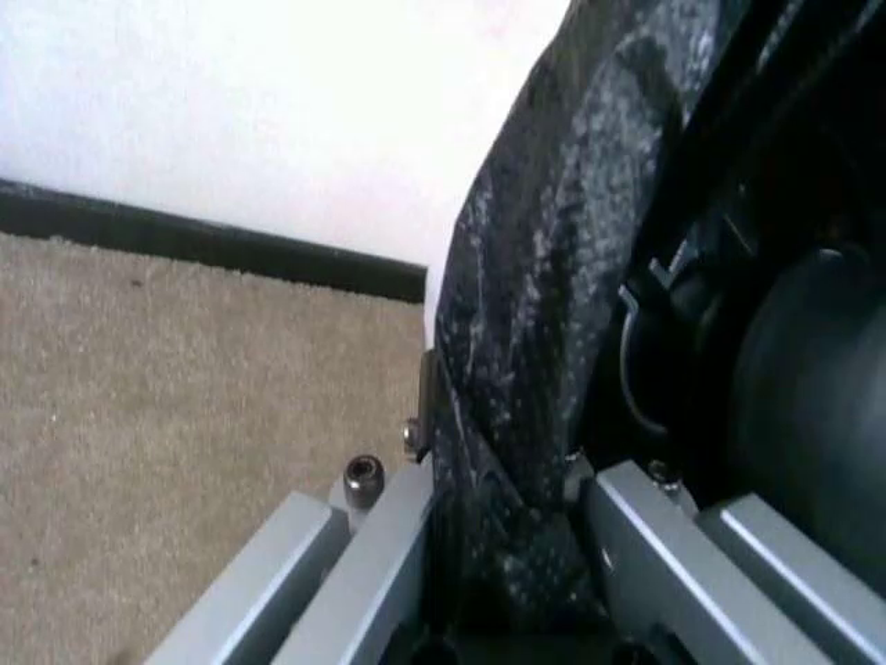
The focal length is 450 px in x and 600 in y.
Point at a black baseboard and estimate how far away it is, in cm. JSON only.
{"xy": [32, 211], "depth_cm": 43.4}
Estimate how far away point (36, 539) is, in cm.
36.1
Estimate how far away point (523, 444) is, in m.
0.08
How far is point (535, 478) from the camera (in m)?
0.08
